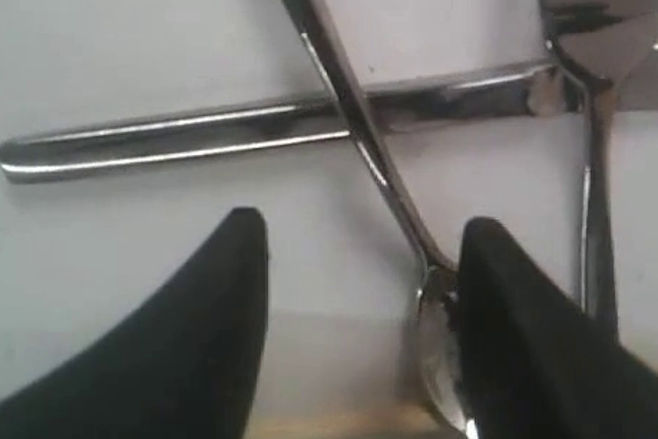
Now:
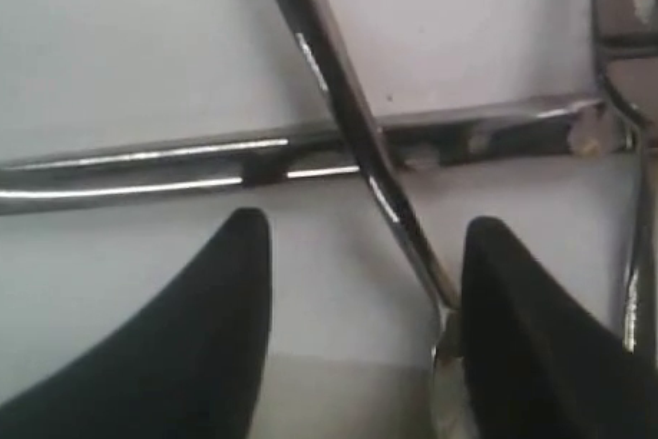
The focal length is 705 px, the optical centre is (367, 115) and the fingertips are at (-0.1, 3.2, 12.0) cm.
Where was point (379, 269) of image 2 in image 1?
[370, 226]
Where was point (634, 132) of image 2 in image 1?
[582, 93]
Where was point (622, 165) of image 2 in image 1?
[574, 124]
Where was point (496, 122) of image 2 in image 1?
[465, 88]
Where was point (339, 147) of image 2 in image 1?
[330, 113]
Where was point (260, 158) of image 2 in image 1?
[263, 125]
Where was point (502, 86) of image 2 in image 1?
[467, 54]
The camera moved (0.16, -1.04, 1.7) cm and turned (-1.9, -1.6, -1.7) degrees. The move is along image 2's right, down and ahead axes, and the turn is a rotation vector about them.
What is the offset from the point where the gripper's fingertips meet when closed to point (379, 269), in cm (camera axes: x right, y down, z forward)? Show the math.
Same point in image 1: (370, 226)
Lens distortion: small
Without the rotation = (370, 226) rotated by (1.9, 1.6, 1.7) degrees = (387, 203)
Disparity in y = 203 - 269 = -66 px
Pixels from centre = 203 - 115 = 88 px
Depth = (focal length * move down - pixels from centre * move ahead) / disparity = (705 * (-1.04) - 88 * 1.7) / (-66) = (-733.2 - 149.6) / (-66) = -882.8 / (-66) = 13.4 cm
Right of the camera = (x - centre x) * depth / focal length = (379 - 367) * 13.4 / 705 = 0.2 cm
Down from the camera = (y - centre y) * depth / focal length = (269 - 115) * 13.4 / 705 = 2.9 cm
Offset = (right, down, depth) - fingertips = (0.2, 2.9, 13.4) - (-0.1, 3.2, 12.0) = (0.3, -0.3, 1.4) cm
Between the fingers? maybe
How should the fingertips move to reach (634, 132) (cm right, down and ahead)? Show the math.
Same point in image 1: (582, 93)
Lens distortion: small
Without the rotation = (582, 93) rotated by (1.9, 1.6, 1.7) degrees = (605, 76)
Disparity in y = 76 - 132 = -56 px
Pixels from centre = 76 - 115 = -39 px
Depth = (focal length * move down - pixels from centre * move ahead) / disparity = (705 * (-1.04) - (-39) * 1.7) / (-56) = (-733.2 - (-66.3)) / (-56) = -666.9 / (-56) = 11.9 cm
Right of the camera = (x - centre x) * depth / focal length = (634 - 367) * 11.9 / 705 = 4.5 cm
Down from the camera = (y - centre y) * depth / focal length = (132 - 115) * 11.9 / 705 = 0.3 cm
Offset = (right, down, depth) - fingertips = (4.5, 0.3, 11.9) - (-0.1, 3.2, 12.0) = (4.6, -2.9, -0.1) cm
Between the fingers? no
